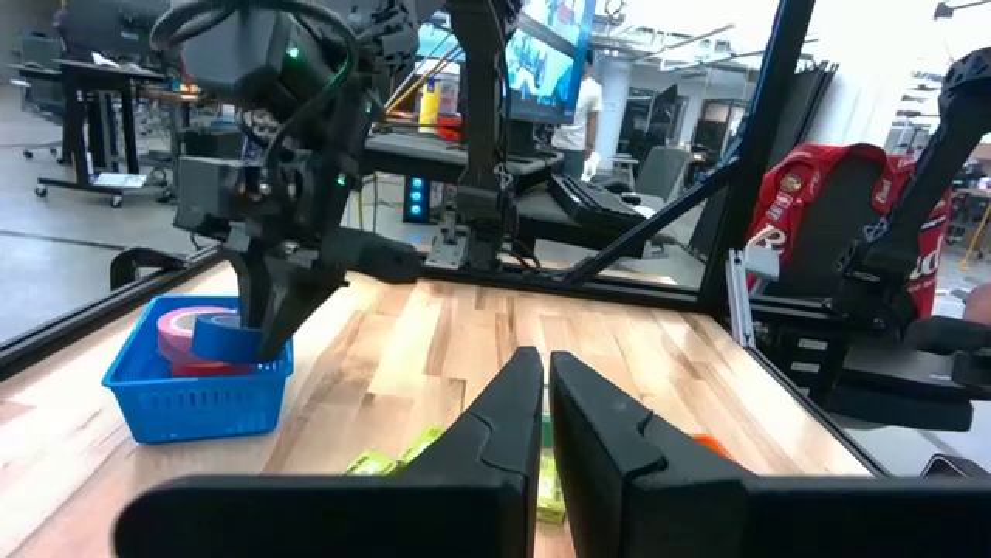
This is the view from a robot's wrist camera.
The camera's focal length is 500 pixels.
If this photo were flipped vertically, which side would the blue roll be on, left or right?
Left
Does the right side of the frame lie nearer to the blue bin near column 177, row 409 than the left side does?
No
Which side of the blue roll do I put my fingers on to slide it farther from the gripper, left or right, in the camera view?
Right
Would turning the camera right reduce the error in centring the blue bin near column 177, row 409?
No
